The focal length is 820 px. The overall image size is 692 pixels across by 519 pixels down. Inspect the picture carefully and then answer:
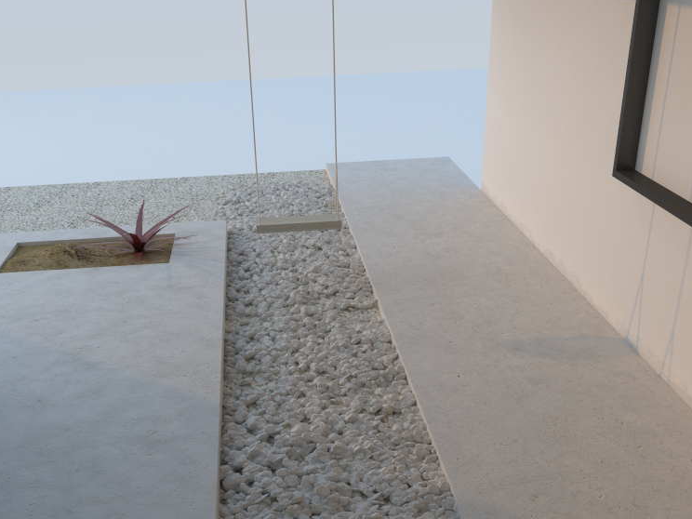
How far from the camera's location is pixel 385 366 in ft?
12.6

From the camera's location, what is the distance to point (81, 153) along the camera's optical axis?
35.7ft

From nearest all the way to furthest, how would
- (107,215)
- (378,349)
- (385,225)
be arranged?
1. (378,349)
2. (385,225)
3. (107,215)

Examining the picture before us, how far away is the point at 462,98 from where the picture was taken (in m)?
13.8

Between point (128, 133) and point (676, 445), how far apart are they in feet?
33.5

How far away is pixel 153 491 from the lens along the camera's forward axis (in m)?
2.76

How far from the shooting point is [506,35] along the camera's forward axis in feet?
18.5

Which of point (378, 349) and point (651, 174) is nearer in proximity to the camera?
point (651, 174)

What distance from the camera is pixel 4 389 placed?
346 cm

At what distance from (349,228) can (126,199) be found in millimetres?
1976

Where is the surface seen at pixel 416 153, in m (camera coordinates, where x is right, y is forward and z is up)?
(0.86, 10.41, 1.28)

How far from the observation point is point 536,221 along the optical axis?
5.16m

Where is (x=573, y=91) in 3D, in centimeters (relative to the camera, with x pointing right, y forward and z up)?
(119, 452, 87)

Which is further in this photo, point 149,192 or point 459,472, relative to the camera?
point 149,192

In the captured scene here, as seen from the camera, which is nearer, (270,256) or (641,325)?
(641,325)

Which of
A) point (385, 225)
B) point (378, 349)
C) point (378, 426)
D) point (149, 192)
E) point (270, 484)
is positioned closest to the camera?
point (270, 484)

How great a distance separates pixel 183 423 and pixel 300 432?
18.4 inches

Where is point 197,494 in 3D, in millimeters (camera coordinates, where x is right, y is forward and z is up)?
(-511, 2744, -807)

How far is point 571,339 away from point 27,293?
9.47 feet

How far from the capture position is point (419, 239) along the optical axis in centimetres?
535

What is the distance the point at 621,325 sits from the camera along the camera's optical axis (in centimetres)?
399

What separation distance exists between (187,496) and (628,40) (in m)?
2.78

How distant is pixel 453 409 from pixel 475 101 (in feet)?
35.1
